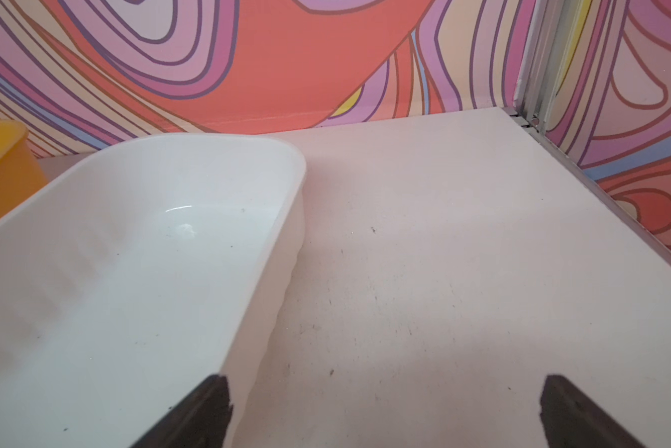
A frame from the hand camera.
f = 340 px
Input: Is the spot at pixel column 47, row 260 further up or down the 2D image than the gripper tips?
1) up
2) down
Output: 1) up
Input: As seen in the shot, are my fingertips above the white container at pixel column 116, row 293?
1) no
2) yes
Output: 1) no
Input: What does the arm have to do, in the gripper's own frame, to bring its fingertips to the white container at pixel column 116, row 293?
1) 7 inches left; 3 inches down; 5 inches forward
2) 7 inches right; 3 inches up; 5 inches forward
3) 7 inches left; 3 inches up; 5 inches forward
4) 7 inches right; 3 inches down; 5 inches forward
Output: 1) 7 inches left; 3 inches down; 5 inches forward
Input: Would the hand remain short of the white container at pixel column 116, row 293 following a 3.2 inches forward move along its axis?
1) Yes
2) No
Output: 1) Yes
